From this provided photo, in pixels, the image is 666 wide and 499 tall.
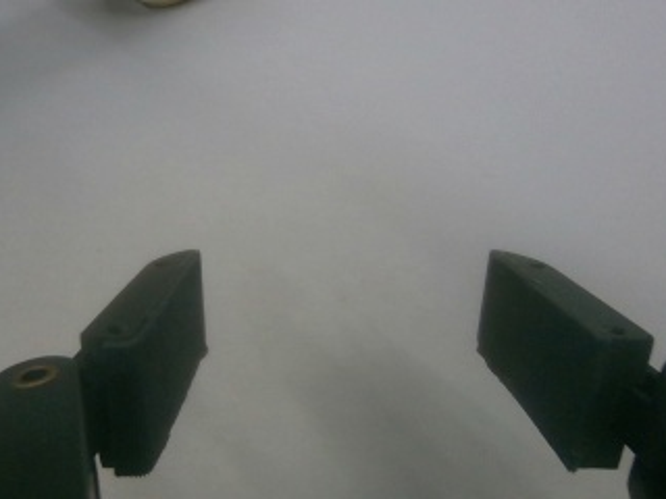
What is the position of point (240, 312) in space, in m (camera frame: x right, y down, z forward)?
(-0.030, 0.020, 0.143)

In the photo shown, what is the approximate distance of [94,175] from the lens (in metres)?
0.183

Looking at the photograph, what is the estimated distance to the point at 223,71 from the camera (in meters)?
0.225

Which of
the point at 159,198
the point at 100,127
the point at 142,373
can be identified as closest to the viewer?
the point at 142,373

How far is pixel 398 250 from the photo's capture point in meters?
0.156

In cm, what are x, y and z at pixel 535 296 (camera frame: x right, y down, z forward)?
(3.6, 0.8, 8.2)

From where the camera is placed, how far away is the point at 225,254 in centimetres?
15.7

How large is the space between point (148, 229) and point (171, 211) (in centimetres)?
1.1

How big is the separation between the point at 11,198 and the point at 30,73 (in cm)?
9.7

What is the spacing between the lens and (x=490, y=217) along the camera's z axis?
16.4cm

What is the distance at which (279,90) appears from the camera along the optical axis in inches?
8.39

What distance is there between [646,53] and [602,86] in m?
0.037

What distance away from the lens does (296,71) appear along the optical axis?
0.728ft

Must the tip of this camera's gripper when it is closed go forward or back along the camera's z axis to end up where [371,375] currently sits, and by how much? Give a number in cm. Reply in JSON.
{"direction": "forward", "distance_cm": 1.8}

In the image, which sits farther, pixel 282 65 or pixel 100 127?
pixel 282 65

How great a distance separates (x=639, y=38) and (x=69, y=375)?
27.5 cm

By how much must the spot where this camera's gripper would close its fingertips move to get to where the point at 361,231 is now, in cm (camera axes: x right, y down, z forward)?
(0.8, -1.3, 4.9)

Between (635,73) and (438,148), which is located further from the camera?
(635,73)

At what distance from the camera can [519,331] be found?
0.087 m

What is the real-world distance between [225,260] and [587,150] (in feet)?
0.476

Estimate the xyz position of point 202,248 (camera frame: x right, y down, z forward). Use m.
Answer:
(-0.047, 0.000, 0.159)

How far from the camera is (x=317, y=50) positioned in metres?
0.232

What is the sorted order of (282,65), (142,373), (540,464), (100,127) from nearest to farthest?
1. (142,373)
2. (540,464)
3. (100,127)
4. (282,65)

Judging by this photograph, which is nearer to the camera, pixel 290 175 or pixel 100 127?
pixel 290 175

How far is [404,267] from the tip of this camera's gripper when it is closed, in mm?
45

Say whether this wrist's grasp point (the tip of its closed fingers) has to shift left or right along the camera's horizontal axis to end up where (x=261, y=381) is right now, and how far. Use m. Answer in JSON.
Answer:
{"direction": "left", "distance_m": 0.022}

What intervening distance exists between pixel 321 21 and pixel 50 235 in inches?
7.04
